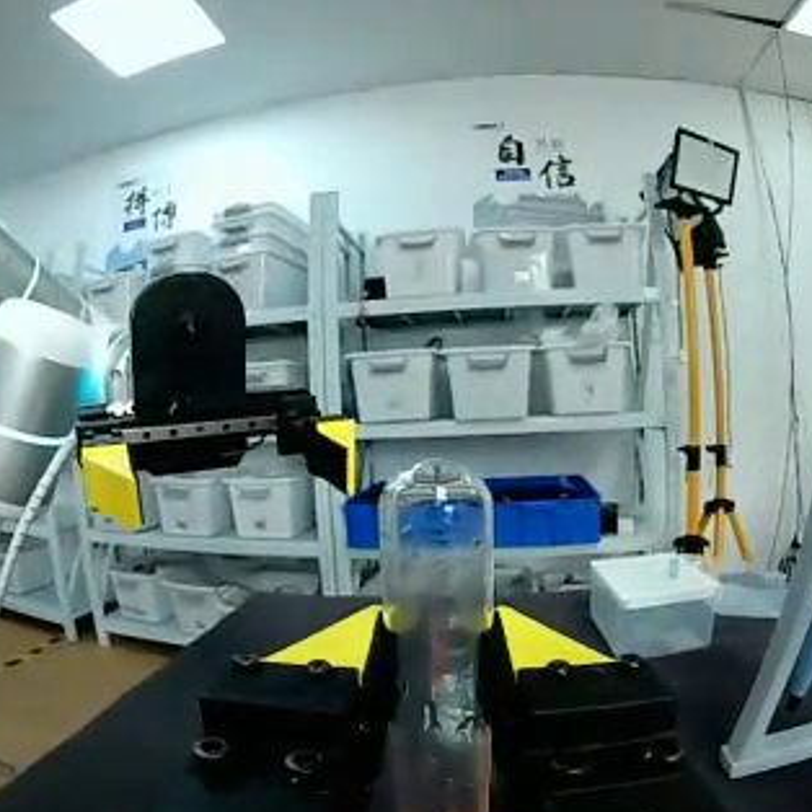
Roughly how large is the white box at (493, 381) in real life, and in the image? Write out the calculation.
Actual size ≈ 24.6 cm
Opposite edges: (450, 384), (527, 380)
Apparent size = √((527 − 450)² + (384 − 380)²) = 77 px
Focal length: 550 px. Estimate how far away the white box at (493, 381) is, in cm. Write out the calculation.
Depth = focal length × actual size / apparent size = 550 × 24.6 / 77 = 175.7 cm
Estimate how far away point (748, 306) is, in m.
2.215
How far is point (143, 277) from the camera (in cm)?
194.6
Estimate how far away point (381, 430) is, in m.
1.794
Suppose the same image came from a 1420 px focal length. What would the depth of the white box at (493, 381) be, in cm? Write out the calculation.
Depth = focal length × actual size / apparent size = 1420 × 24.6 / 77 = 453.7 cm
